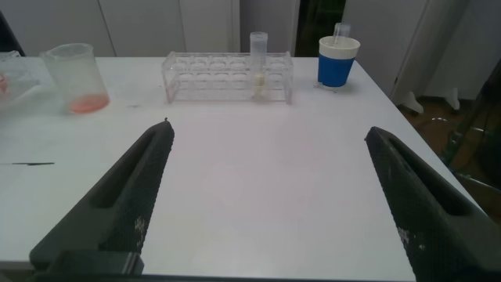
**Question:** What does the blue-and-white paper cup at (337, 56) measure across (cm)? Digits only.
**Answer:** 6.4

